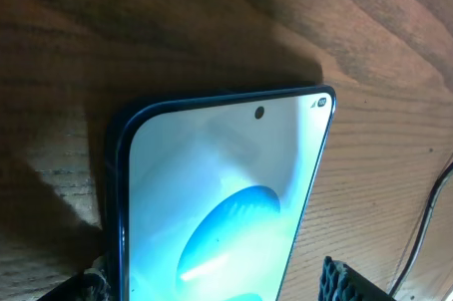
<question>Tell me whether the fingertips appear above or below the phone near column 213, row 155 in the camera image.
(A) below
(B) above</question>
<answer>(A)</answer>
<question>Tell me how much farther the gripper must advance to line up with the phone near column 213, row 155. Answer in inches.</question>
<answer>0.4 in</answer>
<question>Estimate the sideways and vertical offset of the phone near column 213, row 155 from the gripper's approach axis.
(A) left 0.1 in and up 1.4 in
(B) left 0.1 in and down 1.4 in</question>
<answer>(A)</answer>
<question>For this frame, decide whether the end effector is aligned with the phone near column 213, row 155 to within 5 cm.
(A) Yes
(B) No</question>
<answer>(A)</answer>
